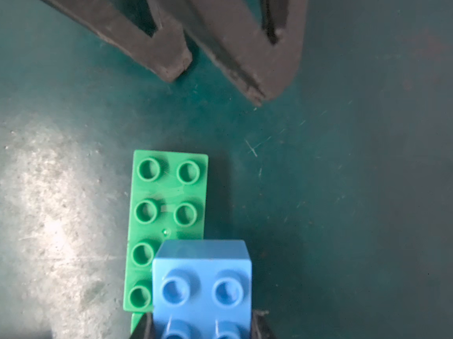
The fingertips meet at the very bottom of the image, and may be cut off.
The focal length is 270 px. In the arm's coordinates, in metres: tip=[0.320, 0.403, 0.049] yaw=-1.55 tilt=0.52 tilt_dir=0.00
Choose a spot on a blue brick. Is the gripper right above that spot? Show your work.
Blue brick: at (200, 270)
Going straight down, the gripper lands at: (203, 333)
Error right in the image ≈ -0.002 m
Error up in the image ≈ 0.025 m
Image right, in the arm's axes = (cos(yaw), sin(yaw)) = (cos(-1.55), sin(-1.55)) = (0.021, -1.000)
Image up, in the arm's axes = (-sin(yaw), cos(yaw)) = (1.000, 0.021)
Move = error right * image right + error up * image up = -0.002 * (0.021, -1.000) + 0.025 * (1.000, 0.021) = (0.025, 0.003) m
Target = tip + move = (0.320, 0.403) + (0.025, 0.003) = (0.345, 0.406) m
Distance to move = sqrt(0.025^2 + 0.003^2) = 0.025 m
Lined up (within 0.02 m)? 0.025 >= 0.02, so no
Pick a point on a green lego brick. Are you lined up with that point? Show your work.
Green lego brick: at (169, 178)
Going straight down, the gripper lands at: (203, 333)
Error right in the image ≈ -0.014 m
Error up in the image ≈ 0.052 m
Image right, in the arm's axes = (cos(yaw), sin(yaw)) = (cos(-1.55), sin(-1.55)) = (0.021, -1.000)
Image up, in the arm's axes = (-sin(yaw), cos(yaw)) = (1.000, 0.021)
Move = error right * image right + error up * image up = -0.014 * (0.021, -1.000) + 0.052 * (1.000, 0.021) = (0.052, 0.015) m
Target = tip + move = (0.320, 0.403) + (0.052, 0.015) = (0.372, 0.418) m
Distance to move = sqrt(0.052^2 + 0.015^2) = 0.054 m
Lined up (within 0.02 m)? 0.054 >= 0.02, so no
